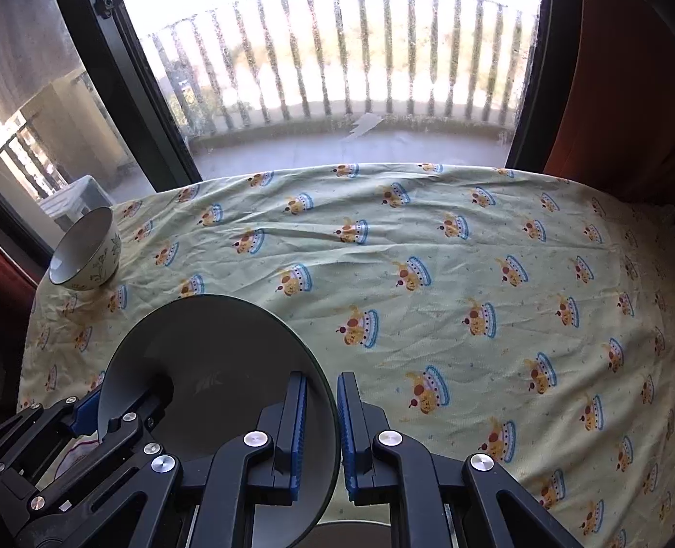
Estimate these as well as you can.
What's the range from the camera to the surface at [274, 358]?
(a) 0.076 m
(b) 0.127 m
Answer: b
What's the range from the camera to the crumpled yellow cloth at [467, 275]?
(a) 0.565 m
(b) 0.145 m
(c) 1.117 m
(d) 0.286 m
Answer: d
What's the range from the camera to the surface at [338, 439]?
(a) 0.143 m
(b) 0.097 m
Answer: b
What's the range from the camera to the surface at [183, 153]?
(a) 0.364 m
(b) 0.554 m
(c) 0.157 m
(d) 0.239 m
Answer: b
